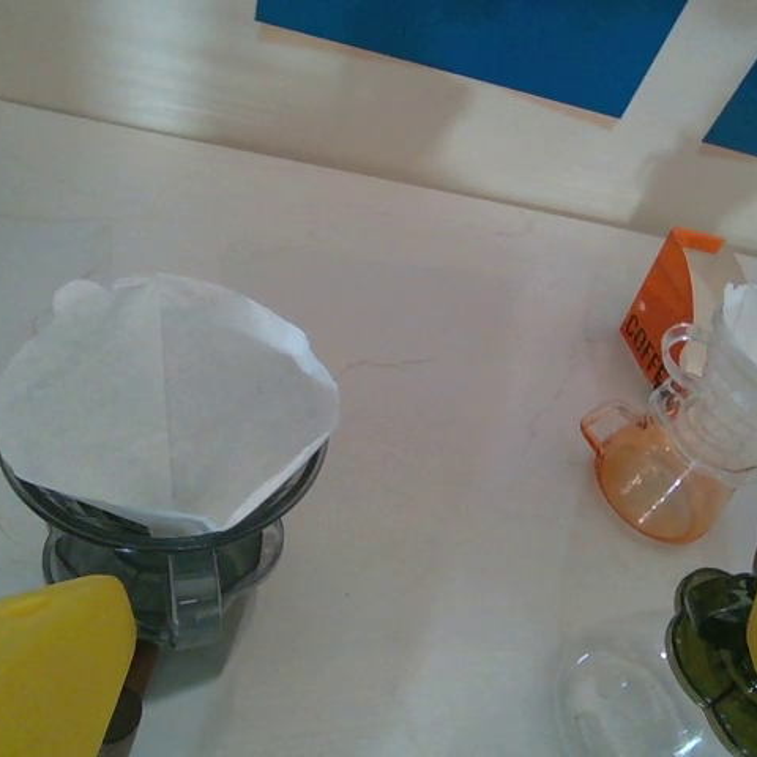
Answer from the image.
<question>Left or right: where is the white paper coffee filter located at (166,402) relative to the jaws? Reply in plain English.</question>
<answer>Left, no doubt.</answer>
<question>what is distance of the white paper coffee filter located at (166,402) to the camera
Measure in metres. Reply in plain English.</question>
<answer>Somewhere near 0.229 meters.</answer>
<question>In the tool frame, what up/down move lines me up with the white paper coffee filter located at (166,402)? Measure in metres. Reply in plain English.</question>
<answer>Move the gripper 0.036 meters down.</answer>
